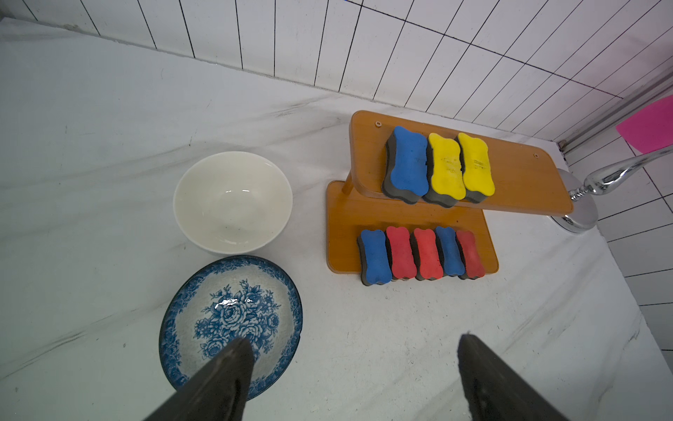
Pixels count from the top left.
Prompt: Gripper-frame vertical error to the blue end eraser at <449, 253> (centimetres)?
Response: In the tool frame, the vertical correction needed to align with the blue end eraser at <449, 253> is 12.0 cm down.

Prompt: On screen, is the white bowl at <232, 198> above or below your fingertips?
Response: The white bowl at <232, 198> appears above the fingertips in the frame.

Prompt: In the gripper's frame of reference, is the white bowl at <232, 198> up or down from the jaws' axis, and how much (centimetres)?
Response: The TCP, moving up or down in the tool frame to center on the white bowl at <232, 198>, needs to go 3.6 cm down.

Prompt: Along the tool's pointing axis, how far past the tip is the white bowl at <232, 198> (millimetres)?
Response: Roughly 220 mm ahead of the tips.

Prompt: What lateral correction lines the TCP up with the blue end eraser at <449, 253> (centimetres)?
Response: Roughly 14.9 cm right for the blue end eraser at <449, 253>.

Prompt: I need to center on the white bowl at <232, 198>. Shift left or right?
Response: Left!

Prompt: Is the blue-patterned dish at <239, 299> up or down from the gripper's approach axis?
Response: For pointing at the blue-patterned dish at <239, 299>, the required vertical shift in the gripper's frame is down.

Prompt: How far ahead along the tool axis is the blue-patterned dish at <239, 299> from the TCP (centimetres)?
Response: Around 13.0 cm forward.

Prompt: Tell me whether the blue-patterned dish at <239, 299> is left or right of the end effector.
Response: Left, no doubt.

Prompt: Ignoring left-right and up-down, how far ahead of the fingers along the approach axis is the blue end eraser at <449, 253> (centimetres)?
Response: Around 22.1 cm forward.

